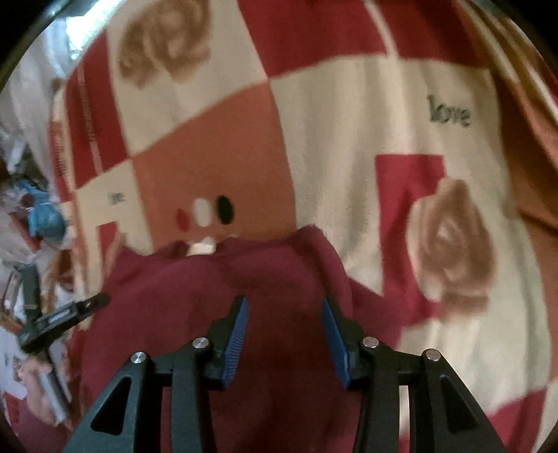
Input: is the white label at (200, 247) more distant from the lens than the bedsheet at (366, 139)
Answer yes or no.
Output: yes
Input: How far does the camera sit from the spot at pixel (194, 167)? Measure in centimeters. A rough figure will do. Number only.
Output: 24
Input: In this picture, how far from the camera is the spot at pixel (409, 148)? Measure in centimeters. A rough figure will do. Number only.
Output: 16
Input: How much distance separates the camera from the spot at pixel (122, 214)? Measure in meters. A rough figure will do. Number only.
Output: 0.31
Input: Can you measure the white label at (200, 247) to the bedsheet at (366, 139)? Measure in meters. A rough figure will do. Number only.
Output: 0.22
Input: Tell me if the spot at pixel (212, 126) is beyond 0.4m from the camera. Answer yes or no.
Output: no
